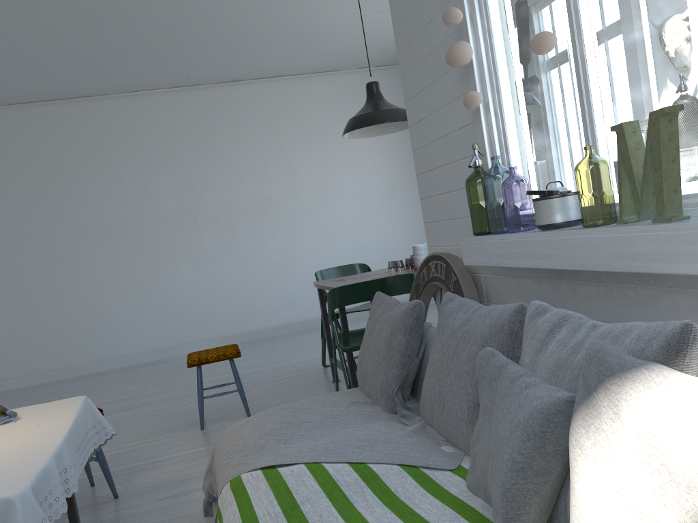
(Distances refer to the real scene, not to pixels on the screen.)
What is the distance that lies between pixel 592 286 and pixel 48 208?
7.64 metres

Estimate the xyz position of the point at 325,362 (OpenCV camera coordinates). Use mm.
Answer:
(-239, 915, 6130)

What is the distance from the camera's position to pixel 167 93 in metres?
8.34

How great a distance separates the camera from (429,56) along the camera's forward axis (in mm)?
3218

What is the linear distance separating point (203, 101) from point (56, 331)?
3718 mm

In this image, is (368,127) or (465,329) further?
(368,127)

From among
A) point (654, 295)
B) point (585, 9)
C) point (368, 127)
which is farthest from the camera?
point (368, 127)

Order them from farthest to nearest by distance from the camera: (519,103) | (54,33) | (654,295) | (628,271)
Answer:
(54,33)
(519,103)
(654,295)
(628,271)

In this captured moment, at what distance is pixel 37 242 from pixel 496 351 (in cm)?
773

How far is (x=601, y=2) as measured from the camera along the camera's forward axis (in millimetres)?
2009

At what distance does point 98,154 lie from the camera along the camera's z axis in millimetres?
8155

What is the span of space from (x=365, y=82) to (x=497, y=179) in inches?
101

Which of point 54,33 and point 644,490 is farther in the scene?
point 54,33

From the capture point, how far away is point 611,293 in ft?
6.97

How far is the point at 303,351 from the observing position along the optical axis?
7.21 metres

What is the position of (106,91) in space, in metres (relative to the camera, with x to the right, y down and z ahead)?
(-3.21, -2.40, 8.00)

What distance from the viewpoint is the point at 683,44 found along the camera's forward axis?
1.72 metres

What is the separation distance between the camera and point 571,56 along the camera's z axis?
2.21 metres

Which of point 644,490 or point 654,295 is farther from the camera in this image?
point 654,295

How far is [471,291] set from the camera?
3042 mm

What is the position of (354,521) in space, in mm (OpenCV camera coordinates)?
(16, 698, 1695)

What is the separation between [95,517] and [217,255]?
5.47 metres

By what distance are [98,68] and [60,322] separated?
3365mm
